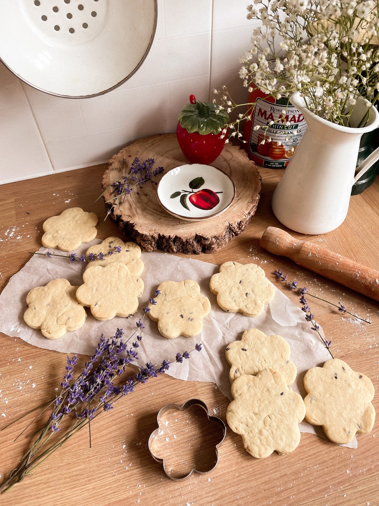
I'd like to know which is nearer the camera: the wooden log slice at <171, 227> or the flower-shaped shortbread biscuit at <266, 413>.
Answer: The flower-shaped shortbread biscuit is closer to the camera.
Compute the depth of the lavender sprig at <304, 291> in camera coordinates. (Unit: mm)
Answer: Roughly 629mm from the viewpoint.
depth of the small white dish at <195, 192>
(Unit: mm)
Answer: It's about 682mm away.
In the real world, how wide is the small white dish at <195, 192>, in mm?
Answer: Just about 104mm.
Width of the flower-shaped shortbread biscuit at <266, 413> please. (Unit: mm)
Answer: 82mm
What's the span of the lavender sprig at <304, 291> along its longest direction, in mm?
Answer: Somewhere around 138mm.
